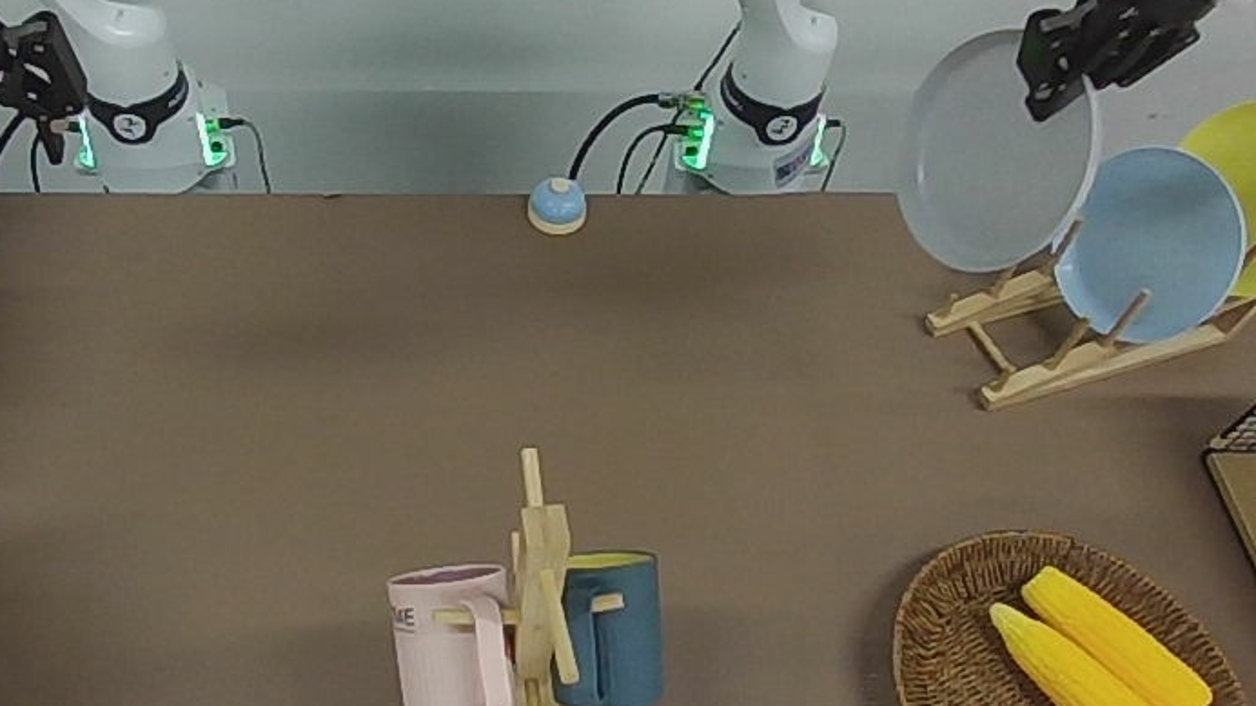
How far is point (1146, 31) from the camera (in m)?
0.755
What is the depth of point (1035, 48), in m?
0.774
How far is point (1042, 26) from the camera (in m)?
0.753
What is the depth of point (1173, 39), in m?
0.782
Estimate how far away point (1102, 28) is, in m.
0.749
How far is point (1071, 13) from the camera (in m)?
0.748
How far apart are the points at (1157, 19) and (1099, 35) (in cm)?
4.3
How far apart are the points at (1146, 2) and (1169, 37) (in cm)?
9.1
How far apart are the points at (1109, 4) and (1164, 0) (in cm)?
3.3
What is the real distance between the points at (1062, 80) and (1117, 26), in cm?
5.3
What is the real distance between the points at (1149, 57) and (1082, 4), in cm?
8.8
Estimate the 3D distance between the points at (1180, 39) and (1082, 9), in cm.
9.3
